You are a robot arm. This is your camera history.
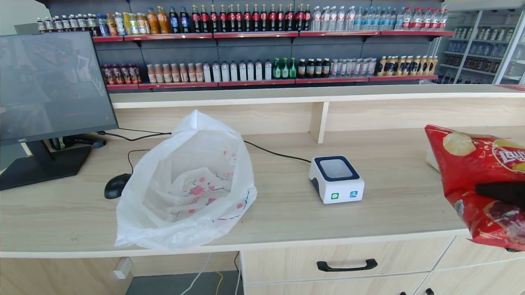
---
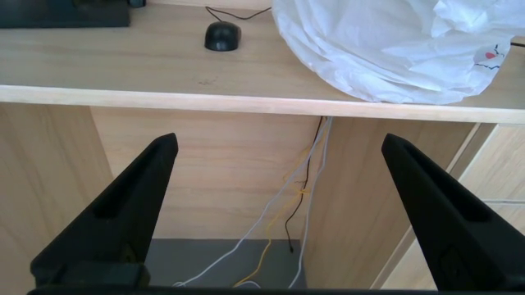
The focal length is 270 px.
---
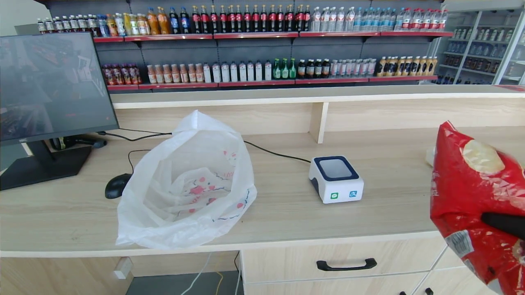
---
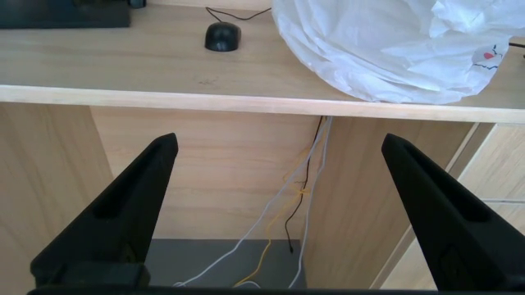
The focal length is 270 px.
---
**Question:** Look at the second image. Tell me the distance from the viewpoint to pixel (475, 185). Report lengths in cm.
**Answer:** 34.1 cm

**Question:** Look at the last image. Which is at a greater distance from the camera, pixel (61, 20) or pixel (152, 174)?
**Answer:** pixel (61, 20)

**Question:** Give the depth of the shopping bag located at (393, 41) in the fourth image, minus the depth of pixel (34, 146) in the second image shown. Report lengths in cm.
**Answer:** -33.5 cm

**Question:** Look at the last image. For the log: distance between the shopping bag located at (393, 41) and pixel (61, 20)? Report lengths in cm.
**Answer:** 51.4 cm

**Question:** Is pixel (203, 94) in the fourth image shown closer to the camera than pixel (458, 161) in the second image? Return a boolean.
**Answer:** true

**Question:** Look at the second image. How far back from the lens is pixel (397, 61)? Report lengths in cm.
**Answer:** 24.6 cm

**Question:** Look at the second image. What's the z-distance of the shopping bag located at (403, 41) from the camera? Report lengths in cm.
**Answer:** 23.3 cm

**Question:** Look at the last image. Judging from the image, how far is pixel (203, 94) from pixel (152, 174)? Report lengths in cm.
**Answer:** 19.0 cm

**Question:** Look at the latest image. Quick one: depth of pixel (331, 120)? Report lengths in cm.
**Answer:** 74.2 cm

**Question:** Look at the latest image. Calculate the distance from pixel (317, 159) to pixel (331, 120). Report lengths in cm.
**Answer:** 14.9 cm

